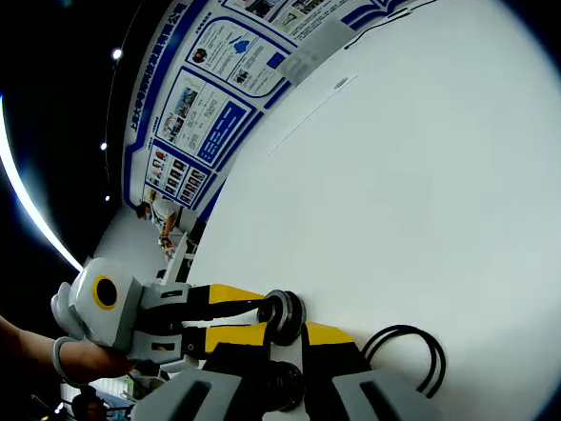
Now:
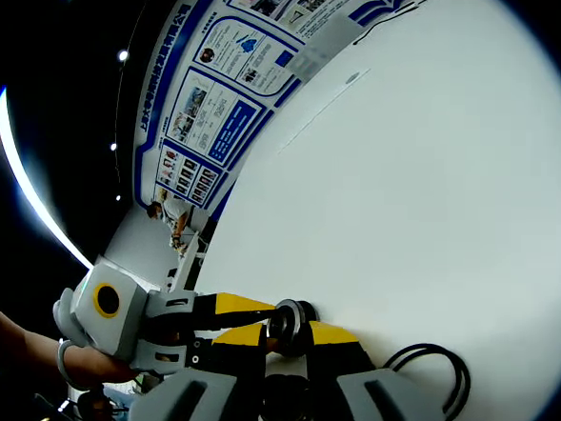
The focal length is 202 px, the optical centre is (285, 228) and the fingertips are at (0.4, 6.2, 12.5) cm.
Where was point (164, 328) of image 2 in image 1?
[159, 319]
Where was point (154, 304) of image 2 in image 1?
[150, 296]
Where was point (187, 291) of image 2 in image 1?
[180, 284]
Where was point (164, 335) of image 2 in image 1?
[159, 326]
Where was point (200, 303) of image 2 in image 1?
[194, 294]
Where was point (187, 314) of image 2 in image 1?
[181, 305]
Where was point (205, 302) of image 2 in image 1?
[198, 293]
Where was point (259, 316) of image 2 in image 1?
[250, 306]
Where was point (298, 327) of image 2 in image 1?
[286, 315]
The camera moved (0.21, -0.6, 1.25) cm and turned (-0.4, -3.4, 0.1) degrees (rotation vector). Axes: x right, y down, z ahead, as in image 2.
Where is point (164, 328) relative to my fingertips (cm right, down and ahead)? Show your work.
In image 1: (159, 319)
Lens distortion: too large to triangulate
Estimated depth ≈ 14.2 cm
Right of the camera ≈ -10.9 cm
Down from the camera ≈ 9.0 cm
From the fingertips = (right, down, depth) − fingertips = (-10.9, 9.0, 14.2) − (0.4, 6.2, 12.5) = (-11.3, 2.8, 1.7) cm
Is that point where the fingertips would close? no
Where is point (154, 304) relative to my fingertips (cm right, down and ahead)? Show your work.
In image 1: (150, 296)
Lens distortion: too large to triangulate
Estimated depth ≈ 14.6 cm
Right of the camera ≈ -11.9 cm
Down from the camera ≈ 6.9 cm
From the fingertips = (right, down, depth) − fingertips = (-11.9, 6.9, 14.6) − (0.4, 6.2, 12.5) = (-12.3, 0.7, 2.1) cm
Is that point where the fingertips would close? no
